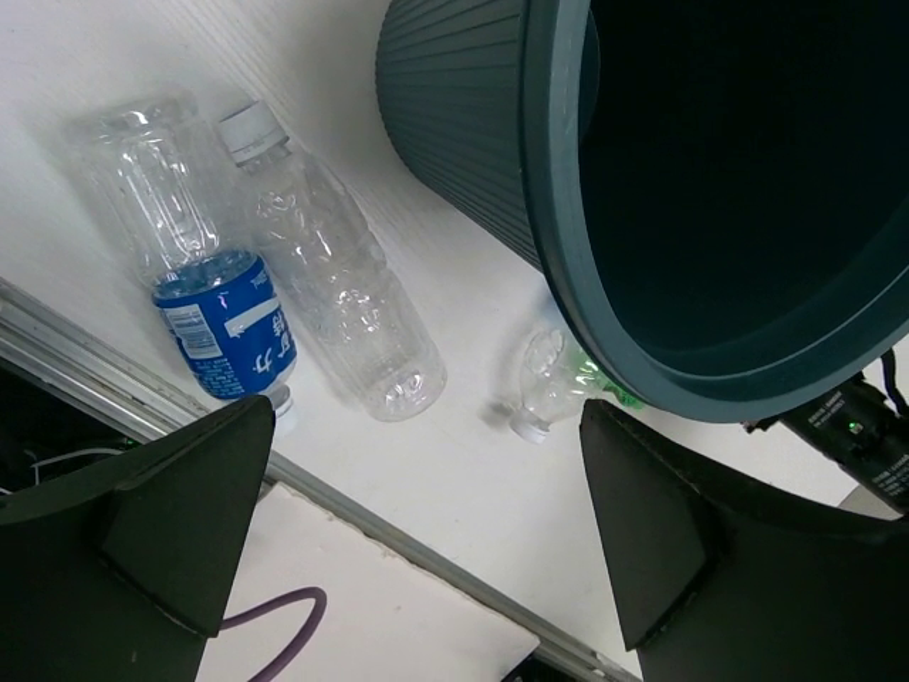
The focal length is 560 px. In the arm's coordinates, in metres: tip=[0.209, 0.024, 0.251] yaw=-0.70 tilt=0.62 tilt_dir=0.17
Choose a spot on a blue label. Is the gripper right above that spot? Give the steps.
Blue label: pixel (229, 327)
Spot straight below the gripper: (292, 246)
Offset right in the image ≈ -0.041 m
Offset up in the image ≈ -0.037 m
Image right, in the arm's axes = (cos(yaw), sin(yaw)) = (cos(-0.70), sin(-0.70)) = (0.765, -0.644)
Image up, in the arm's axes = (-sin(yaw), cos(yaw)) = (0.644, 0.765)
Move = offset right · image right + offset up · image up = -0.041 · (0.765, -0.644) + (-0.037) · (0.644, 0.765) = (-0.055, -0.002) m
Target = tip + move = (0.209, 0.024) + (-0.055, -0.002) = (0.154, 0.022) m
Length of the move = √((-0.055)² + (-0.002)²) = 0.055 m
Lined up (within 0.02 m)? 0.055 ≥ 0.02, so no
